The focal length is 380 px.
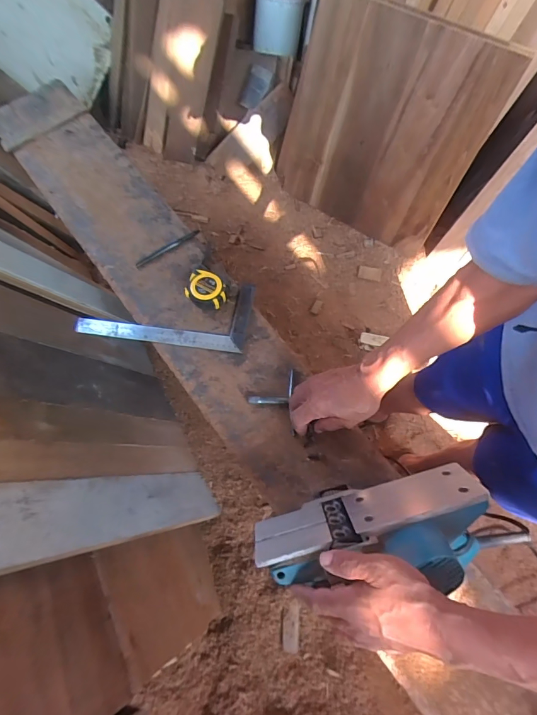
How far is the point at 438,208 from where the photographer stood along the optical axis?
1.226 m

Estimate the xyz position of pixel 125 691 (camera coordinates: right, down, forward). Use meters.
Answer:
(-0.223, 0.521, 0.589)

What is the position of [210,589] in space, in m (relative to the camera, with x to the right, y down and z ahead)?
(-0.135, 0.543, 0.884)

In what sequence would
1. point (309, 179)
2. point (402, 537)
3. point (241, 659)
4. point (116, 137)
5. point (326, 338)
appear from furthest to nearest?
1. point (116, 137)
2. point (309, 179)
3. point (326, 338)
4. point (241, 659)
5. point (402, 537)

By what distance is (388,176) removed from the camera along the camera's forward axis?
4.144 feet

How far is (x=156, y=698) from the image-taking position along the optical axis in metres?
0.728

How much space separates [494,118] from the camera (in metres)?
1.009

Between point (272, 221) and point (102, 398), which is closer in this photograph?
point (102, 398)

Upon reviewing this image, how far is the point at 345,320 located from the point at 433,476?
89.3 cm

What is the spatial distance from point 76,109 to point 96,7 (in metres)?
0.974

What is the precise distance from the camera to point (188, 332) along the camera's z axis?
0.656 metres

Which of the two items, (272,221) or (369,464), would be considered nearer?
(369,464)

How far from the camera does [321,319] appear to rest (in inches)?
52.89

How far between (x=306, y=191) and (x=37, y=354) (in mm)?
1152

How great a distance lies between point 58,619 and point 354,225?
140.8cm

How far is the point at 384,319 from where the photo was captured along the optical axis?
1.307m

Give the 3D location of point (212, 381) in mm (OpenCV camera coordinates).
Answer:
(-94, 39, 627)

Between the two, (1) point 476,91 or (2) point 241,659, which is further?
(1) point 476,91

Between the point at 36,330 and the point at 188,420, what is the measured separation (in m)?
0.452

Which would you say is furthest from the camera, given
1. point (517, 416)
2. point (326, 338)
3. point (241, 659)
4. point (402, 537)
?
point (326, 338)

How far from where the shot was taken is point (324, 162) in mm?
1364

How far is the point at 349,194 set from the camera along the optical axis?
4.562 ft

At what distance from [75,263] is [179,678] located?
118.0cm
